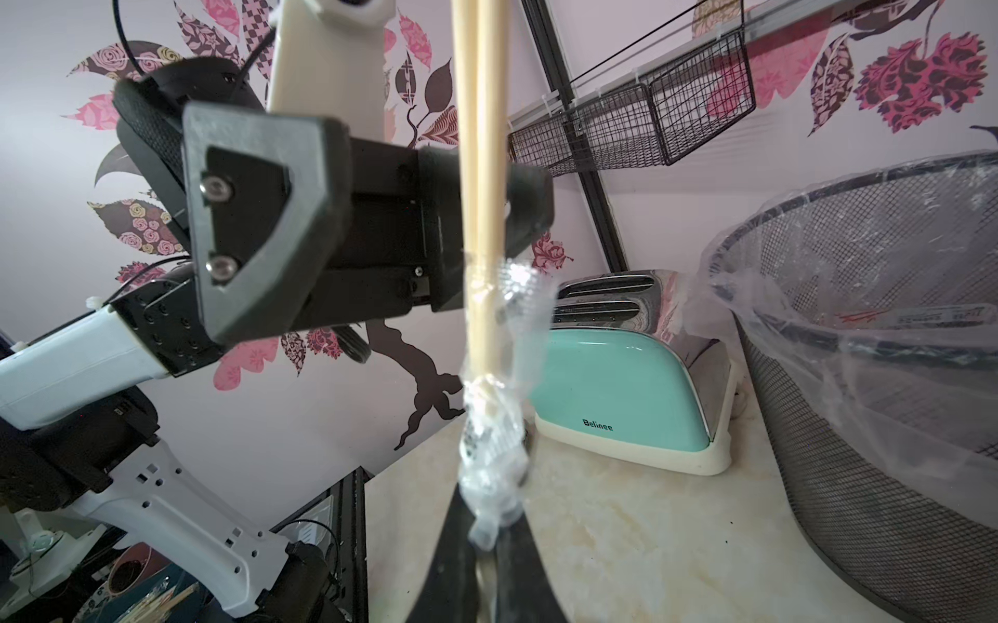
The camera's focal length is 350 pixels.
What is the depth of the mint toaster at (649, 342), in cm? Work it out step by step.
True span: about 24.4 cm
Edge pixels: (623, 459), (666, 270)
Span in pixels = sqrt((666 - 623)^2 + (459 - 270)^2) = 194 px
Distance = focal length * true span / span in pixels = 350 * 24.4 / 194 = 44.0 cm
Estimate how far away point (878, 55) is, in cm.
34.9
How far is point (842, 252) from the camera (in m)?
0.317
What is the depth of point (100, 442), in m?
0.314
